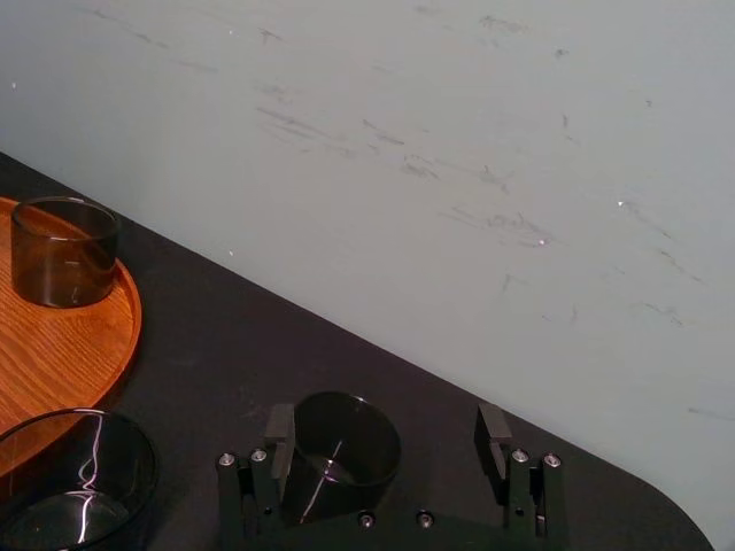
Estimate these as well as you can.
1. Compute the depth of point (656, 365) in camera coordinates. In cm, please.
That's 38.6 centimetres.
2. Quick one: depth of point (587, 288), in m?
The camera is 0.380 metres from point (587, 288).
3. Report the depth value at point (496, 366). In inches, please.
16.8 inches.
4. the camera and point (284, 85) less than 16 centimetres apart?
no
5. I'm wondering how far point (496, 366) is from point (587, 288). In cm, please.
Looks like 10.9 centimetres.
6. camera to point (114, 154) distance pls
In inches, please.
I'd estimate 18.7 inches.
